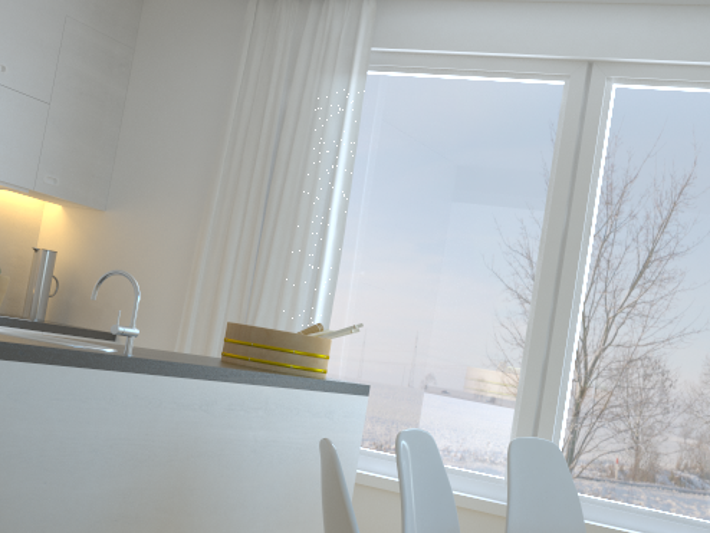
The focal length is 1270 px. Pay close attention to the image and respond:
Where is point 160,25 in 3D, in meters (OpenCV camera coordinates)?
(-0.99, -1.23, 6.41)

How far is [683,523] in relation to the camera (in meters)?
5.22

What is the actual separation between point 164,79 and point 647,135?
238 centimetres

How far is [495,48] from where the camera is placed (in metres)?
5.69

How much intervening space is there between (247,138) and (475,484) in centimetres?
192

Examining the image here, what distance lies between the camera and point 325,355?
4433mm

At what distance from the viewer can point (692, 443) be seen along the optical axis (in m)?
5.26

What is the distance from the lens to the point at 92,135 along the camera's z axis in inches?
245

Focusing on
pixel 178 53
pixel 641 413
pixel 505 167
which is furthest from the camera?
pixel 178 53

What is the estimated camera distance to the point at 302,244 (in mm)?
5834

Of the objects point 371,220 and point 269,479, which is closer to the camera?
point 269,479

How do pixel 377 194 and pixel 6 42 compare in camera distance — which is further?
pixel 377 194

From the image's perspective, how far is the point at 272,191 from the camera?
233 inches

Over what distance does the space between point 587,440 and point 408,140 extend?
156 centimetres

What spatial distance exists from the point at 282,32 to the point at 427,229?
1.19 metres

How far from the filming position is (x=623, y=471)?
5.35 meters

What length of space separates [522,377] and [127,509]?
8.69ft

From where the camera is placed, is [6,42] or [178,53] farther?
[178,53]

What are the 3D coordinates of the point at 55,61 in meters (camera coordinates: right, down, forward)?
(-1.41, -0.97, 5.87)

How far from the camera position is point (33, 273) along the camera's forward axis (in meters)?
6.24

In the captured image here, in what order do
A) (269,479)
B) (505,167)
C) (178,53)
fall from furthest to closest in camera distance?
(178,53) > (505,167) > (269,479)

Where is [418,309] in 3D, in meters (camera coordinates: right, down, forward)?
(0.28, 0.19, 5.77)

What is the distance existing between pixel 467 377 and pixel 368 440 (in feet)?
1.78
